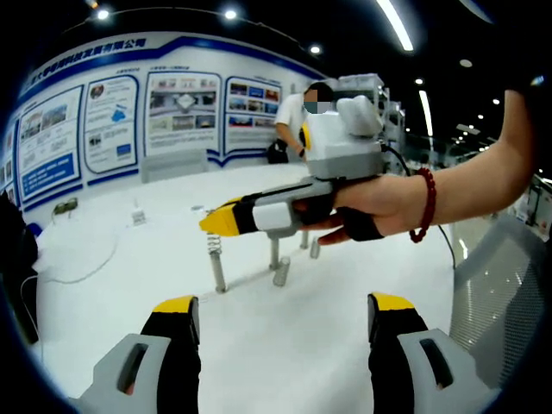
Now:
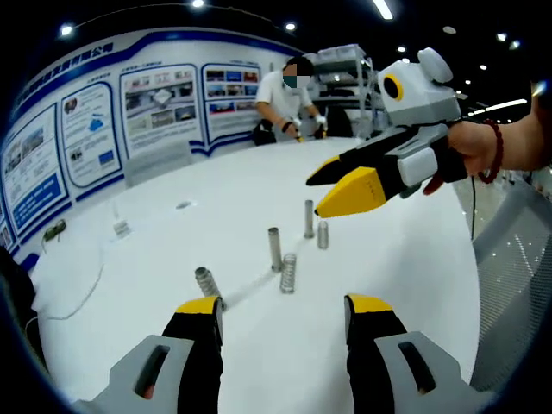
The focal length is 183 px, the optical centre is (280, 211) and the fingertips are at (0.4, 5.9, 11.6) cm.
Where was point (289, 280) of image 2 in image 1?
[281, 277]
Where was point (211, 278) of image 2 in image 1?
[220, 263]
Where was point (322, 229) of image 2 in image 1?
[315, 243]
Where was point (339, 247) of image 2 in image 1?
[328, 258]
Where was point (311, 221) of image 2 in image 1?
[307, 235]
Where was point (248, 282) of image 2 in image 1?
[248, 273]
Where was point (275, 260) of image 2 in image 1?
[273, 261]
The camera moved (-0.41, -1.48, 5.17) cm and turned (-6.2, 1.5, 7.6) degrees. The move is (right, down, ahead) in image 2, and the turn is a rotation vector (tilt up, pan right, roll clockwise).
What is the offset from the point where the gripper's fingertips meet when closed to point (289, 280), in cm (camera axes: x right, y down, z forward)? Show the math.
In image 1: (281, 277)
Lens distortion: small
With the camera's turn undone = (281, 277) rotated by (6.2, -1.5, -7.6) degrees = (283, 255)
Parallax in y = 255 - 280 = -25 px
Pixels from centre = 255 - 211 = 44 px
Depth = (focal length * move down - pixels from centre * move ahead) / parallax = (183 * (-1.48) - 44 * 5.17) / (-25) = (-270.84 - 227.48) / (-25) = -498.32 / (-25) = 19.9 cm
Right of the camera ~ 1.1 cm
Down from the camera ~ 7.9 cm
Offset = (right, down, depth) - fingertips = (1.1, 7.9, 19.9) - (0.4, 5.9, 11.6) = (0.7, 2.0, 8.3) cm
Between the fingers? no
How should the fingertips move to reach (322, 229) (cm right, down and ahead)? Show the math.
In image 1: (315, 243)
Lens distortion: small
With the camera's turn undone = (315, 243) rotated by (6.2, -1.5, -7.6) degrees = (312, 218)
Parallax in y = 218 - 229 = -11 px
Pixels from centre = 218 - 211 = 7 px
Depth = (focal length * move down - pixels from centre * move ahead) / parallax = (183 * (-1.48) - 7 * 5.17) / (-11) = (-270.84 - 36.19) / (-11) = -307.03 / (-11) = 27.9 cm
Right of the camera = (x - centre x) * depth / focal length = (322 - 280) * 27.9 / 183 = 6.4 cm
Down from the camera = (y - centre y) * depth / focal length = (229 - 211) * 27.9 / 183 = 2.7 cm
Offset = (right, down, depth) - fingertips = (6.4, 2.7, 27.9) - (0.4, 5.9, 11.6) = (6.0, -3.2, 16.3) cm
Between the fingers? no
